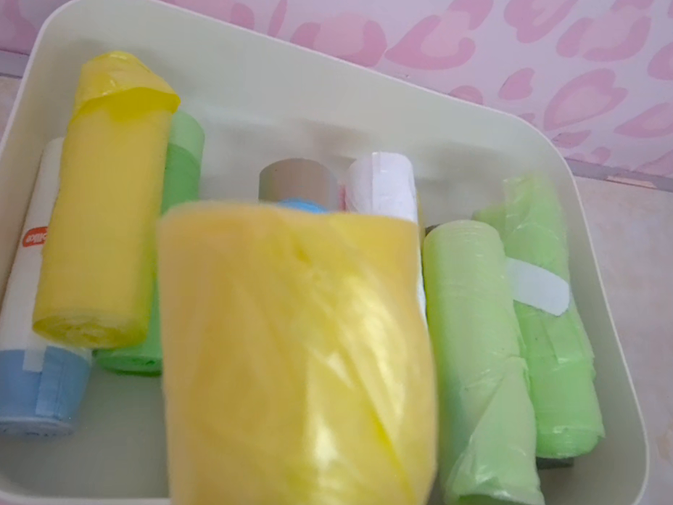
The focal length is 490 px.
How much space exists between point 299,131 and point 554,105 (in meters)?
0.26

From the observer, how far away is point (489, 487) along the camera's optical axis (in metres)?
0.23

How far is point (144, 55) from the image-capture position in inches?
11.80

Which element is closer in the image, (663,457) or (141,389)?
(141,389)

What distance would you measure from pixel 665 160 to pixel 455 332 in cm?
45.9

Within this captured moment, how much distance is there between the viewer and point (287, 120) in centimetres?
35.6

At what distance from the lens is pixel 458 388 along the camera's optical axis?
25.5 centimetres

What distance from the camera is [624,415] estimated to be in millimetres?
302

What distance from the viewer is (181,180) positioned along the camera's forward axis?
0.27m

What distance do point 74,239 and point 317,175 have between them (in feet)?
0.41

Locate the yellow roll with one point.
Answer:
(295, 397)

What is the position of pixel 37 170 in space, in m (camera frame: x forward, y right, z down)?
(0.250, -0.163, -0.042)

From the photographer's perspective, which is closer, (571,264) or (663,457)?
(571,264)

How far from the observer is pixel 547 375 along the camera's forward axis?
275mm

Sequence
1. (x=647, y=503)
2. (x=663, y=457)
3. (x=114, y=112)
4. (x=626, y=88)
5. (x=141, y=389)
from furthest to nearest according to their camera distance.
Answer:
1. (x=626, y=88)
2. (x=663, y=457)
3. (x=647, y=503)
4. (x=141, y=389)
5. (x=114, y=112)

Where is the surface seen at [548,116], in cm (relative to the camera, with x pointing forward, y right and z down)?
(48.3, 20.0, -12.3)

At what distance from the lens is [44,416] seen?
0.20 meters

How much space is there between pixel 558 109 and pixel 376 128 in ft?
0.70
